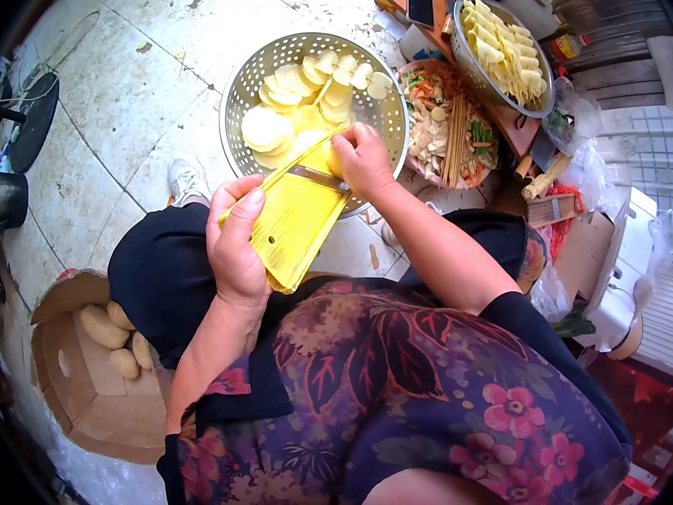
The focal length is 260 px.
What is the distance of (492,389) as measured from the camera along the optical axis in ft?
0.398

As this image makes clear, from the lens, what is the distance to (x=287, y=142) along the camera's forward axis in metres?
0.421

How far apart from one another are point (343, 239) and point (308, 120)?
0.396 metres

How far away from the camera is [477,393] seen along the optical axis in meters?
0.121

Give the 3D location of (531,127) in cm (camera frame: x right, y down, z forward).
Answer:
(59.0, -37.8, 55.4)

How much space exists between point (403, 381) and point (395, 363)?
0.016 meters

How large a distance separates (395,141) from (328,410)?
461mm

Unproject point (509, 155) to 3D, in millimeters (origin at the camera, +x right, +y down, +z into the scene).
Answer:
(584, -326, 692)

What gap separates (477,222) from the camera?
420 mm

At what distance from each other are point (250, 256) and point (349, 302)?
9.6 centimetres

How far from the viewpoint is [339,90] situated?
0.417 meters

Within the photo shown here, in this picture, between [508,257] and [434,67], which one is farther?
[434,67]

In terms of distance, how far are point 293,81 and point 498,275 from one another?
441 millimetres

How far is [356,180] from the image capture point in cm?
33.7

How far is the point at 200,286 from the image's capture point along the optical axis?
0.238 meters

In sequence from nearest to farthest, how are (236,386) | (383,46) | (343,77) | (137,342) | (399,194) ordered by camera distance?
(236,386) < (399,194) < (343,77) < (137,342) < (383,46)

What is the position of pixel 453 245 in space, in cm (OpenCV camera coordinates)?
(13.7, -0.8, 28.2)

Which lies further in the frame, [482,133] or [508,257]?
[482,133]

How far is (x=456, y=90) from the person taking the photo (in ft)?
1.811

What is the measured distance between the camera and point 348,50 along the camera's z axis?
0.370 m

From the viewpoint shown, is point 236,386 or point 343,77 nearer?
point 236,386

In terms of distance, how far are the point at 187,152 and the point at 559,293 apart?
1.255 m

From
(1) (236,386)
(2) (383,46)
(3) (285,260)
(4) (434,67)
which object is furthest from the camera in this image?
(2) (383,46)
